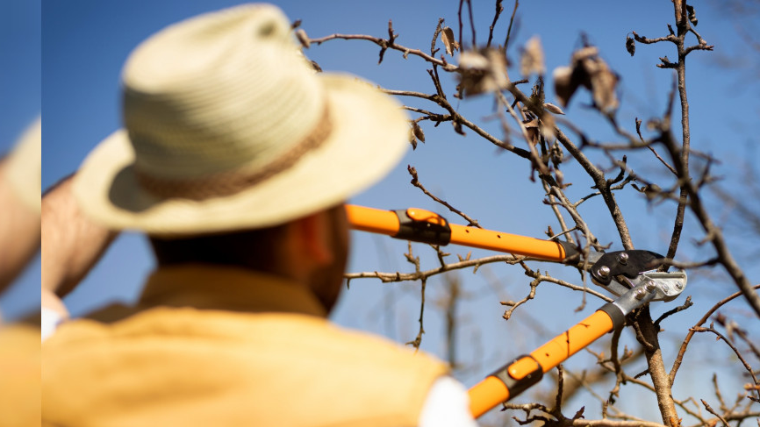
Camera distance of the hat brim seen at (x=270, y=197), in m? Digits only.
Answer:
0.886
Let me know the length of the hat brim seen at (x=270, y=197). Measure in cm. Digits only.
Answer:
29.1
